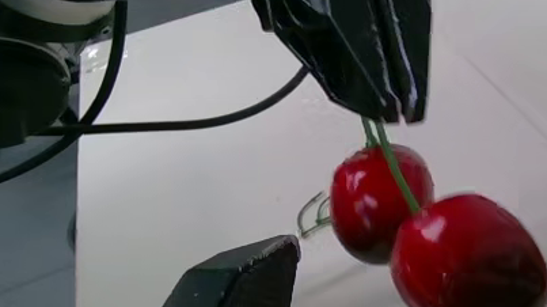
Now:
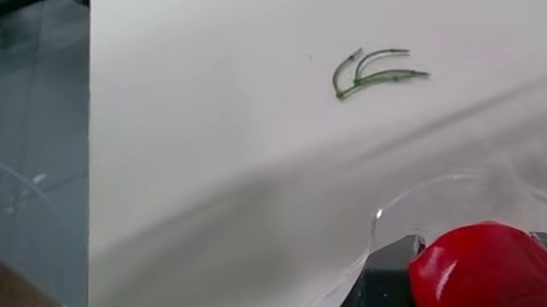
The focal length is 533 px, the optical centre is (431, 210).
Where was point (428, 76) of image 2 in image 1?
hidden
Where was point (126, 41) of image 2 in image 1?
[121, 191]
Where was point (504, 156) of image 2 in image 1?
hidden
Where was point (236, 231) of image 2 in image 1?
out of view
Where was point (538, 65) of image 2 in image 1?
hidden
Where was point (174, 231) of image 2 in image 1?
out of view
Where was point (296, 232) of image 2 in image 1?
out of view
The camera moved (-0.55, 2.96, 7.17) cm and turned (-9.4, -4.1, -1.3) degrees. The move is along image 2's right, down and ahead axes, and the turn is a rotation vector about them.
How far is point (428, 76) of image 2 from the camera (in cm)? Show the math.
In image 1: hidden, so can't triangulate
Depth ≈ 32.7 cm
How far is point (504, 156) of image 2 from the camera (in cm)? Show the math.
In image 1: hidden, so can't triangulate
Depth ≈ 28.3 cm
